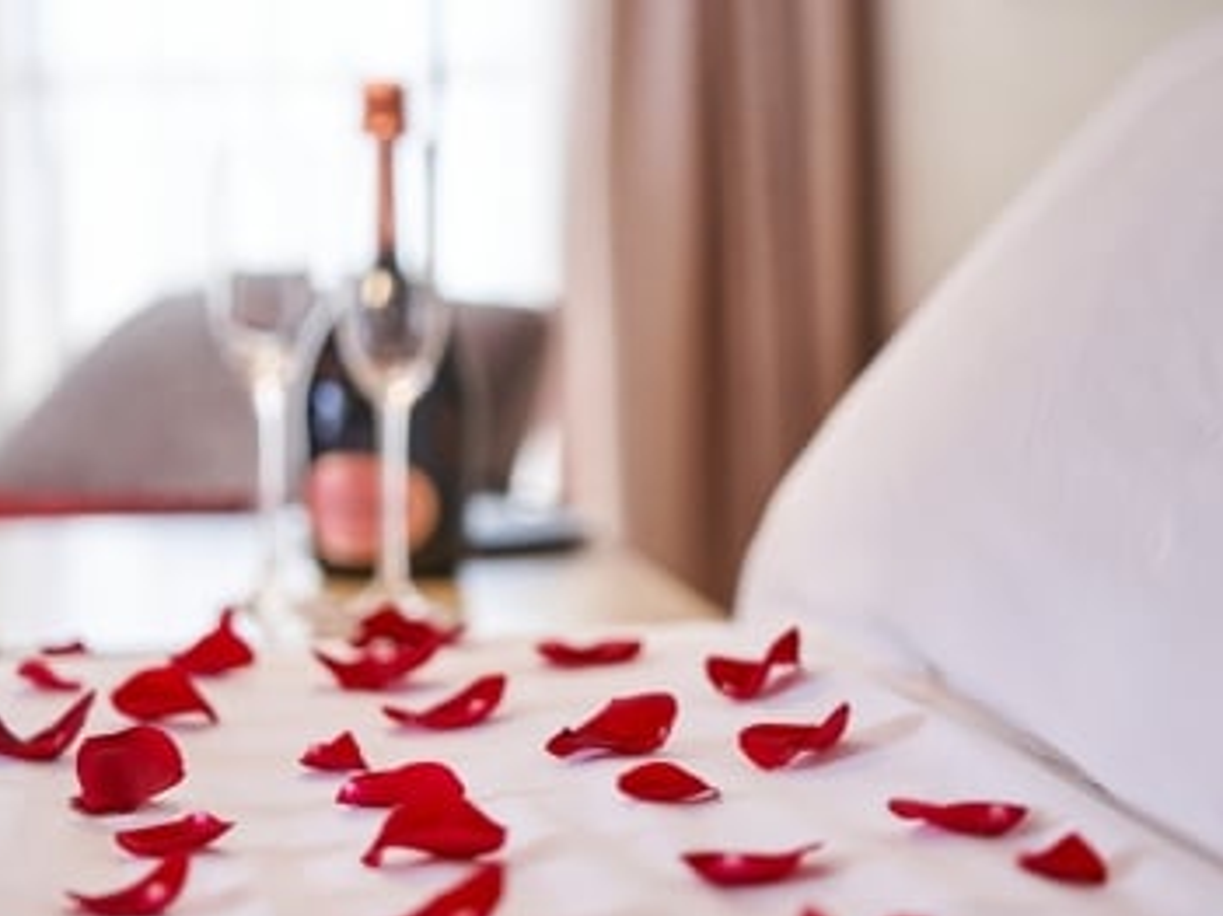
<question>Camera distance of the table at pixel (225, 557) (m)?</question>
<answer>2.089</answer>
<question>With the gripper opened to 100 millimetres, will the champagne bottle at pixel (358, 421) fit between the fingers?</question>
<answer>yep</answer>
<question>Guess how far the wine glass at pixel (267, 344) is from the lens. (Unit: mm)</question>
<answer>1935</answer>
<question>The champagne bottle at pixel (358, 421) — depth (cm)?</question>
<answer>200.7</answer>
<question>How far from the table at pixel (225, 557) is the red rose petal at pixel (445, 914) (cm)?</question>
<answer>86.4</answer>
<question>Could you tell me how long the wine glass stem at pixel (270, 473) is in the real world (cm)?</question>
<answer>11.1</answer>
